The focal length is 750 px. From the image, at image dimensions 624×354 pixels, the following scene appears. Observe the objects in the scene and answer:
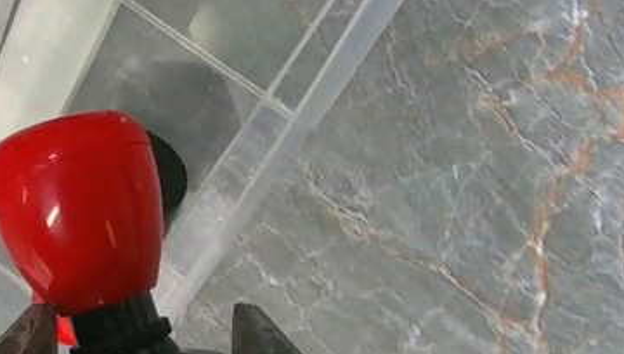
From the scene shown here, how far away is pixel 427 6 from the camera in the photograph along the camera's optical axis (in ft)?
0.660

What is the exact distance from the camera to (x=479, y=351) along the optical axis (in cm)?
25.2

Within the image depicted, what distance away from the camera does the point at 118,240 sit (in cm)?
13.2

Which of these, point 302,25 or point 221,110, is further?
point 221,110

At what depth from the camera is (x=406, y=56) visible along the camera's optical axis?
0.209 metres

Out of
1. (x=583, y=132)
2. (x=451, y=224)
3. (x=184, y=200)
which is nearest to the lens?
(x=583, y=132)

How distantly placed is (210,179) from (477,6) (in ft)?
0.325

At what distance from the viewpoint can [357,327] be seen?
0.263 meters

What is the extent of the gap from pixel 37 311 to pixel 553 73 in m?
0.139

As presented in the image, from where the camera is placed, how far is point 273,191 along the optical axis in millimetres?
245

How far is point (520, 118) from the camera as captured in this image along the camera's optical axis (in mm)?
209

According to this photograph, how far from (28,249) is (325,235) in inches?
5.14

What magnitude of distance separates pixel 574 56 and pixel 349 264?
3.63 inches

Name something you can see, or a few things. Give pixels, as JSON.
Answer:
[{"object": "clear drawer", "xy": [243, 13]}]

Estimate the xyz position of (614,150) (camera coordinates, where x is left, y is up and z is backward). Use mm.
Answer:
(-74, 6, -206)

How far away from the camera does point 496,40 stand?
0.201 metres

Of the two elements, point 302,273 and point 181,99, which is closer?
point 181,99

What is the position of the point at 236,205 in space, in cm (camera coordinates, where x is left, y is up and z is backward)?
(2.6, -1.0, -25.2)
